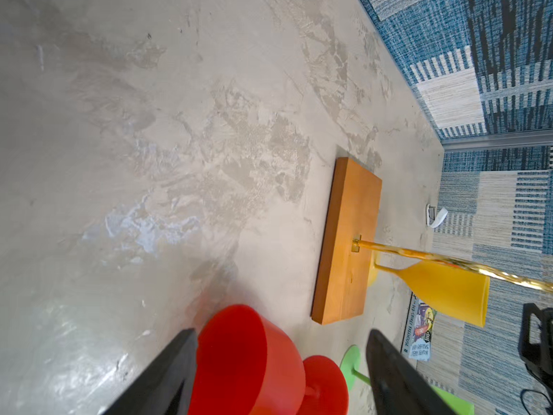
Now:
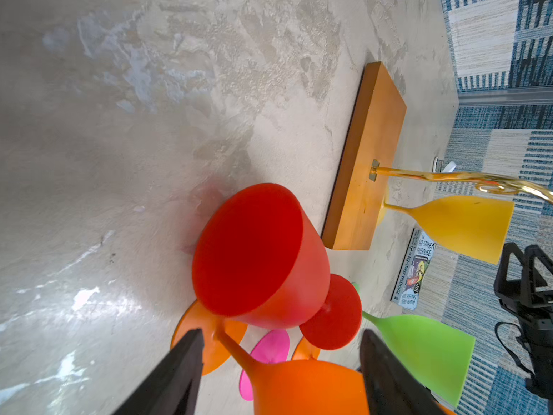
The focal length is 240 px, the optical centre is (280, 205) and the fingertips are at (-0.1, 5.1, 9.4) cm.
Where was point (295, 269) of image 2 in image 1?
[267, 383]
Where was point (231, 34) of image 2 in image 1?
[216, 182]
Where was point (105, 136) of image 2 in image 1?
[122, 286]
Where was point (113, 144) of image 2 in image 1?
[127, 289]
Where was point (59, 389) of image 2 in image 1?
out of view
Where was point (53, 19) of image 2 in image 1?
[89, 222]
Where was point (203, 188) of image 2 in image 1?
[197, 301]
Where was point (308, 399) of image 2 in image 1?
out of view
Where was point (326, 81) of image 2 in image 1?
[301, 184]
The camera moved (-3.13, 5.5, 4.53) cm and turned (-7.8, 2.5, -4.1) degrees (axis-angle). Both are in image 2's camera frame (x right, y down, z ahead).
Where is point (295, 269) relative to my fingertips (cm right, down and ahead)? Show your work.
Same point in image 1: (267, 383)
Lens distortion: small, but non-square pixels can throw off triangulation
Estimated depth ≈ 13.0 cm
Right of the camera ≈ 0.8 cm
Down from the camera ≈ 3.2 cm
Offset = (right, down, depth) - fingertips = (0.8, 3.2, 13.0) - (-0.1, 5.1, 9.4) = (0.9, -1.9, 3.6) cm
If I closed now, would that point be between the fingertips? no
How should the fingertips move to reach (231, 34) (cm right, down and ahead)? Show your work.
Same point in image 1: (216, 182)
Lens distortion: small, but non-square pixels can throw off triangulation
Estimated depth ≈ 16.1 cm
Right of the camera ≈ -3.2 cm
Down from the camera ≈ -10.7 cm
Offset = (right, down, depth) - fingertips = (-3.2, -10.7, 16.1) - (-0.1, 5.1, 9.4) = (-3.1, -15.8, 6.7) cm
If I closed now, would that point be between the fingertips? no
